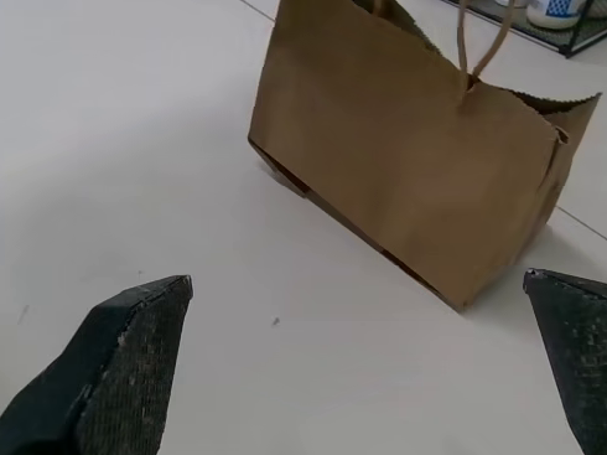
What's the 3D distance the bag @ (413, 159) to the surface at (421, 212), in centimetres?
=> 3.2
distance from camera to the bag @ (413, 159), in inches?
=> 11.1
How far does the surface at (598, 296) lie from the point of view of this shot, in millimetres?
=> 79
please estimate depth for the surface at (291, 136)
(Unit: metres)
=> 0.344
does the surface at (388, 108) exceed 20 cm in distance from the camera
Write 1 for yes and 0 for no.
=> 1
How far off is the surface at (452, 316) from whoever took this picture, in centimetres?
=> 29.4
